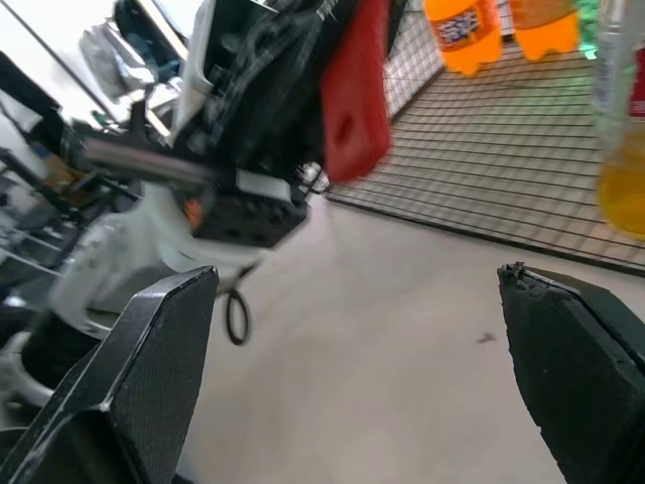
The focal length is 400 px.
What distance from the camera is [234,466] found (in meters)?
0.240

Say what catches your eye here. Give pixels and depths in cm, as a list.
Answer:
- bottle (620, 150): 18.6 cm
- opener (354, 91): 8.9 cm

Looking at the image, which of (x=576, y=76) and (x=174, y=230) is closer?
(x=174, y=230)

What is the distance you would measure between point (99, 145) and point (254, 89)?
0.047 meters

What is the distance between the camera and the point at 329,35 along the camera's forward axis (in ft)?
0.308

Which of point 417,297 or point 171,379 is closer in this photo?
point 171,379

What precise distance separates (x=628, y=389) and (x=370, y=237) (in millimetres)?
262

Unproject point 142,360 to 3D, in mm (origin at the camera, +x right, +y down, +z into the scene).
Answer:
(-28, 19, 63)

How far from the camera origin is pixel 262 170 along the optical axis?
134mm

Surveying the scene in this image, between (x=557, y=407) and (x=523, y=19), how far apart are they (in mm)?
363

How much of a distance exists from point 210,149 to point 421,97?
14.04 inches

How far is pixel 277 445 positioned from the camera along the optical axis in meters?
0.235

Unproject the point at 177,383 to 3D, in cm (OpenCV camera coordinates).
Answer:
(-2.6, 2.7, 7.5)

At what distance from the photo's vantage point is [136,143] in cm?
11.6

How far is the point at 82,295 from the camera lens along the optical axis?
0.223 meters

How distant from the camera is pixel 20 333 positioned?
25.3 cm

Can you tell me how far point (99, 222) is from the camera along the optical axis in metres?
0.231

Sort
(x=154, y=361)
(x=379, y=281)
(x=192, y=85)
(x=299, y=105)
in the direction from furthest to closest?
(x=379, y=281), (x=192, y=85), (x=299, y=105), (x=154, y=361)
